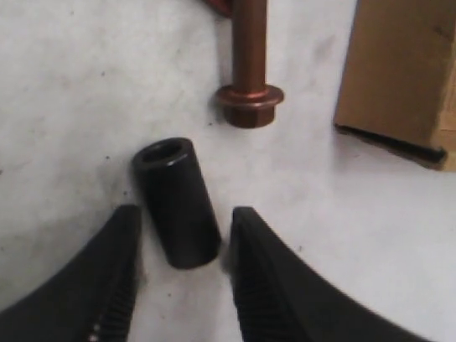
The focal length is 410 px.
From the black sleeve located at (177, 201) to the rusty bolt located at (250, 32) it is 5.0 cm.
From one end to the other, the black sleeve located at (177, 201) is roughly 3.8 cm.
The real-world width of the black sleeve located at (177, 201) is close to 1.7 cm.
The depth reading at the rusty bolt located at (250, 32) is 11.2 cm.
